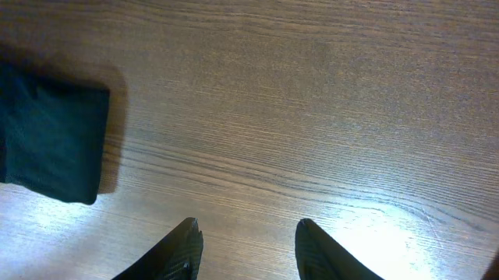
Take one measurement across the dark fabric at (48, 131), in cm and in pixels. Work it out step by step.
True size: about 14.1 cm
Endpoints: (41, 193), (54, 80)
Size in pixels = sqrt((54 - 41)^2 + (193 - 80)^2) = 114 px
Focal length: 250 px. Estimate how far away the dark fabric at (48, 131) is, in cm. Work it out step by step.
Depth = focal length * true size / size in pixels = 250 * 14.1 / 114 = 30.9 cm
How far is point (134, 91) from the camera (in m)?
0.289
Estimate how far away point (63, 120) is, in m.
0.288
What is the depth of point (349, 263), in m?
0.060
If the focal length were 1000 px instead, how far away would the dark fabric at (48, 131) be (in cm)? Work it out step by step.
Depth = focal length * true size / size in pixels = 1000 * 14.1 / 114 = 123.7 cm
